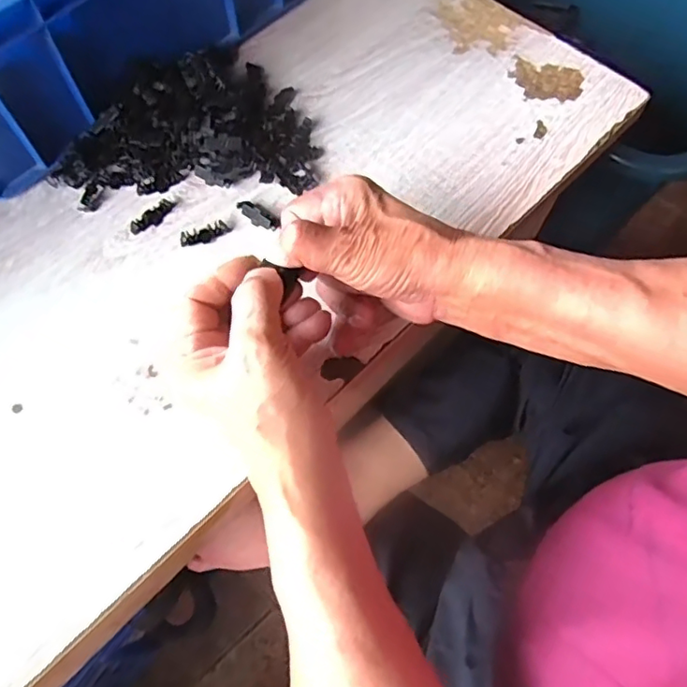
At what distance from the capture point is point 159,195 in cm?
43.9

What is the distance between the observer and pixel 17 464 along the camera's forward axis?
1.193 ft

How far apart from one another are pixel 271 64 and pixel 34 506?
0.385 meters

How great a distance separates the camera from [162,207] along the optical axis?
43.3cm

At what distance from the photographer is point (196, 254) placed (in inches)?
16.48

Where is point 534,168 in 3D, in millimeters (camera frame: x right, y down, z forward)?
(146, -134, 444)

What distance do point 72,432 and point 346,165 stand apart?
0.275 m

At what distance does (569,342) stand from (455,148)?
19.9cm

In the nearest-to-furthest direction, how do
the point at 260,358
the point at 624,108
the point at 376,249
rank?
the point at 260,358
the point at 376,249
the point at 624,108

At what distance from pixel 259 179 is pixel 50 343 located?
0.616 feet

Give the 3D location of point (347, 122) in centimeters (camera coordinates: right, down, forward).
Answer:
(0.3, -17.7, 46.5)

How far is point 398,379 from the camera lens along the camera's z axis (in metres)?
0.566

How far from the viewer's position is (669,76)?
31.84 inches

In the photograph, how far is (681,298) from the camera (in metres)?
0.303

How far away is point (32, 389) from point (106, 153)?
0.637 feet

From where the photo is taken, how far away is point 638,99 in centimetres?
46.5

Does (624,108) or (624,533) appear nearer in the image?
(624,533)

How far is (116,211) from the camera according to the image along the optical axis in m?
0.436

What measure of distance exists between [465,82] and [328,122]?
121mm

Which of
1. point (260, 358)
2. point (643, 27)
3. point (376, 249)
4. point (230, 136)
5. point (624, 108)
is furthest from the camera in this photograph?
point (643, 27)

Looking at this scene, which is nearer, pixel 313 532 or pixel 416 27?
pixel 313 532

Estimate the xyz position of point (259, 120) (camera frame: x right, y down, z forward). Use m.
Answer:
(-0.066, -0.175, 0.456)

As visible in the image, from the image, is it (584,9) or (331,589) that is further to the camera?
(584,9)
